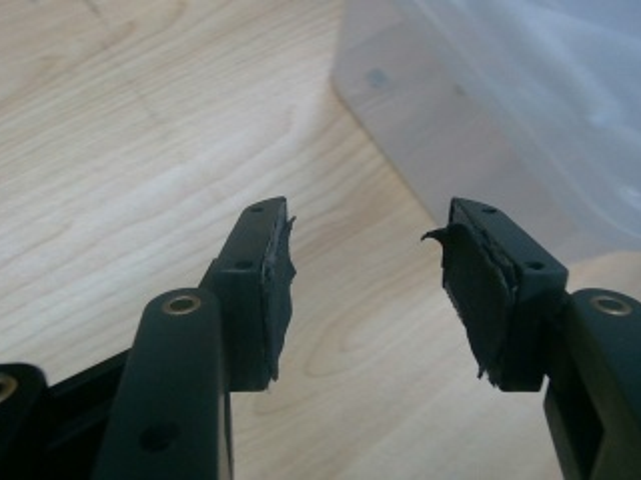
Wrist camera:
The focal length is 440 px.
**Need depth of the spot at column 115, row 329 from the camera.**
20.9 centimetres.

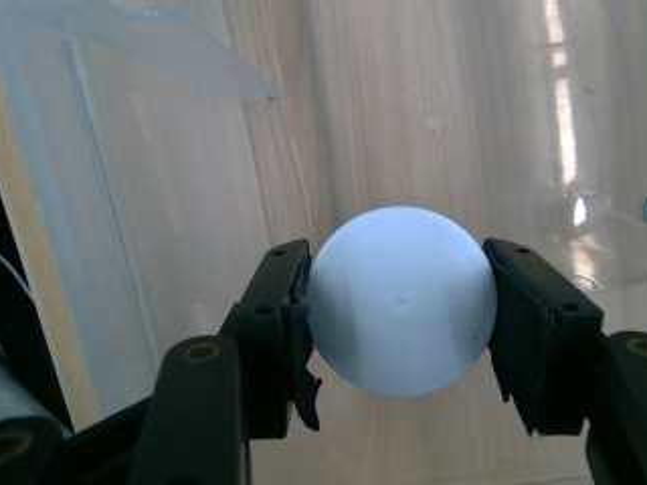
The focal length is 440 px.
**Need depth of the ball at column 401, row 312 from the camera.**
8.9 centimetres.

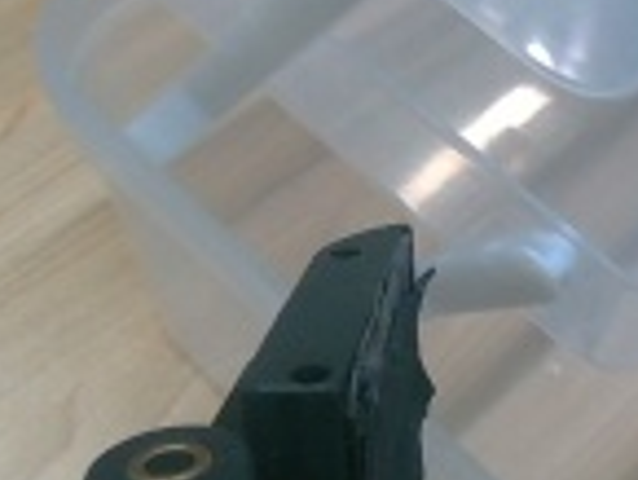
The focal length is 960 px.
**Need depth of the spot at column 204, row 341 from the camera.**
26.4 centimetres.

